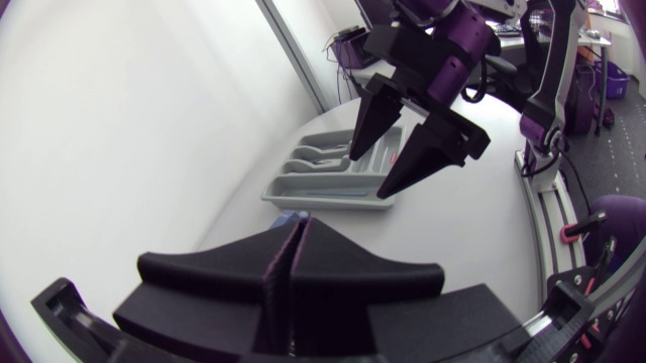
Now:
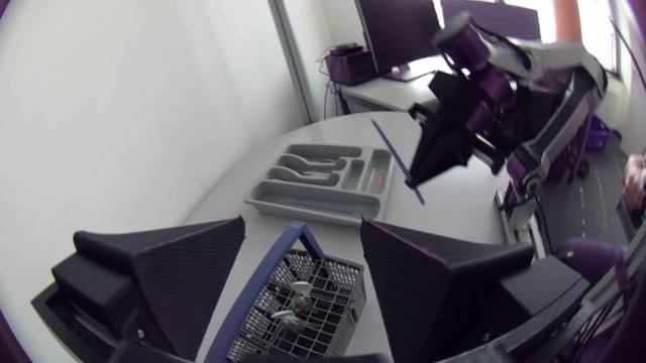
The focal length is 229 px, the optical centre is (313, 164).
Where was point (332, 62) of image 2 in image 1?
[337, 48]
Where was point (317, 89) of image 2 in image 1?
[327, 77]
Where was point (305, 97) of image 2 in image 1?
[313, 88]
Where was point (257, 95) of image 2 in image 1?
[267, 94]
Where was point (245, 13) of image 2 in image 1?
[239, 18]
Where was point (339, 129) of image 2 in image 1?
[352, 113]
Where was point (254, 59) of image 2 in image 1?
[258, 60]
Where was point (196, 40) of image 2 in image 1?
[194, 54]
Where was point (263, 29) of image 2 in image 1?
[261, 30]
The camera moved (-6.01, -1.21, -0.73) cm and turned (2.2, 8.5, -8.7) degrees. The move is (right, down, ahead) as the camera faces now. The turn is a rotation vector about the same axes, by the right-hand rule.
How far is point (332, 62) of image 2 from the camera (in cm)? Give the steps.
Match in image 1: (337, 48)
Lens distortion: too large to triangulate
Depth by eye ≈ 133.9 cm
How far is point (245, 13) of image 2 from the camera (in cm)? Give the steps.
Match in image 1: (239, 18)
Lens distortion: too large to triangulate
Depth by eye ≈ 91.2 cm
